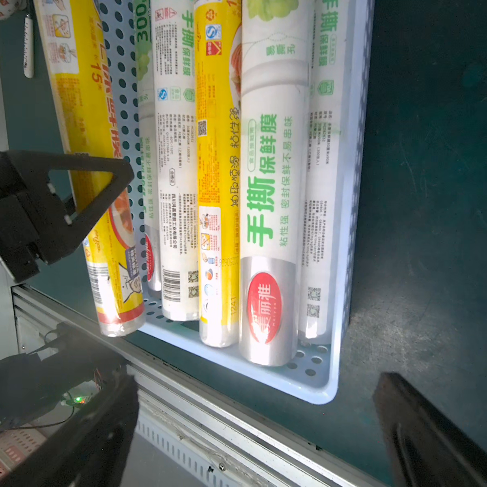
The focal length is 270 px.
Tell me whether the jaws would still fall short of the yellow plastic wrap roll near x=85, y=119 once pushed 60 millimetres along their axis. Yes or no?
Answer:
Yes.
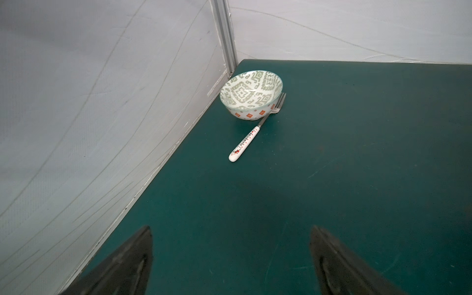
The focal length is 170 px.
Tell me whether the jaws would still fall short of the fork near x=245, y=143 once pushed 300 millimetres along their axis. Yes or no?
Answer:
No.
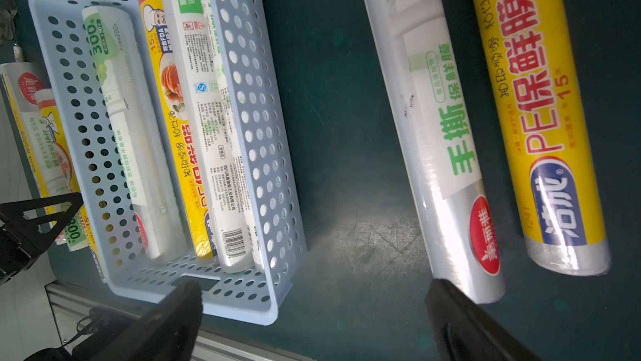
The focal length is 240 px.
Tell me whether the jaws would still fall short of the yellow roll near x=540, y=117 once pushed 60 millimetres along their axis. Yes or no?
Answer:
Yes.
